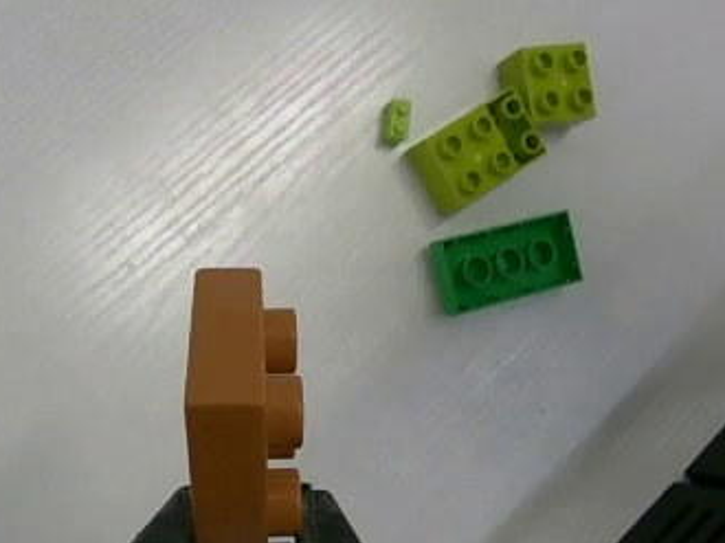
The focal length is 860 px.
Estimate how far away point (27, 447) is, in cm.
31.8
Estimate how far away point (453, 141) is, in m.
0.344
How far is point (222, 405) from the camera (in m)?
0.098
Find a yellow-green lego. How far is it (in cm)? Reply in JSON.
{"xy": [552, 78], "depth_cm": 35.7}
